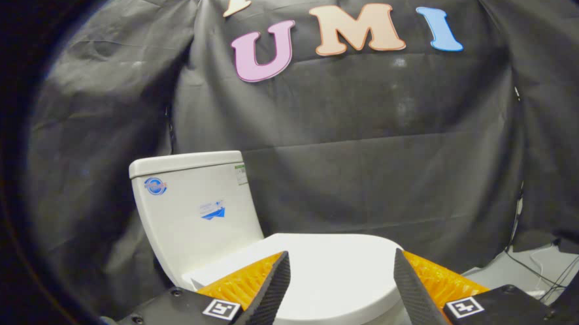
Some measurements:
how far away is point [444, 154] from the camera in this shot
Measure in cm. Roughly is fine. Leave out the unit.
64
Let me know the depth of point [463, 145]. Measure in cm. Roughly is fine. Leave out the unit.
62
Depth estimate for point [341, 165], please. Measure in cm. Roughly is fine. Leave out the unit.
75
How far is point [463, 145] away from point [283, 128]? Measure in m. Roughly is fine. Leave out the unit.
0.71
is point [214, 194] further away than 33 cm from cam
yes
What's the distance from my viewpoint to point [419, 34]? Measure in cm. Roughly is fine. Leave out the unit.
61
